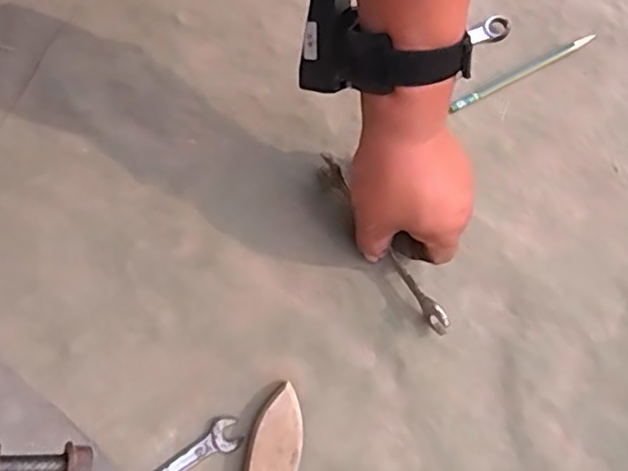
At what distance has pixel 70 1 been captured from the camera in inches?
21.75

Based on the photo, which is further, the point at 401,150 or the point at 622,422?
the point at 622,422

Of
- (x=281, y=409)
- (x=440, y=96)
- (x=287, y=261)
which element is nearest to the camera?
(x=440, y=96)

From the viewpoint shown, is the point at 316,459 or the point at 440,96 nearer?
the point at 440,96

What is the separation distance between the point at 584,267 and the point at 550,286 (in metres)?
0.033

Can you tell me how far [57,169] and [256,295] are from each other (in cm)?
19.7

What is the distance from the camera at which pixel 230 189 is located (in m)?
0.507

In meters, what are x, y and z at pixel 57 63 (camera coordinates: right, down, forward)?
(-0.226, -0.153, 0.538)

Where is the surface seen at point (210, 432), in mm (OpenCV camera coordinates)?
(-73, 134, 457)

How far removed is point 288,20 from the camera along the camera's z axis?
551 mm

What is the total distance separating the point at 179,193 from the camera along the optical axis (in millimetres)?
505

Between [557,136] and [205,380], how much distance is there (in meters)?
0.346

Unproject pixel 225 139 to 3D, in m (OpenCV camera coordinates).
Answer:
(-0.074, -0.082, 0.519)

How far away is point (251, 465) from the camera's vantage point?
44.0 centimetres

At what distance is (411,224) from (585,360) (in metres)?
0.178

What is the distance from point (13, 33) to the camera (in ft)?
1.779

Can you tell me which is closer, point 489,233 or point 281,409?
point 281,409

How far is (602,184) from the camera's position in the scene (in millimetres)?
518

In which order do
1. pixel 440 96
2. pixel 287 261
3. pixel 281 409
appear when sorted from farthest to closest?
pixel 287 261 > pixel 281 409 > pixel 440 96

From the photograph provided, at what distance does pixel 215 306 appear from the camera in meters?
0.482

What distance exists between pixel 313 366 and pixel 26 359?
0.680 ft

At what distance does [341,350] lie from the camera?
0.475 meters

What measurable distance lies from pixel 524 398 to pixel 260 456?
0.624ft
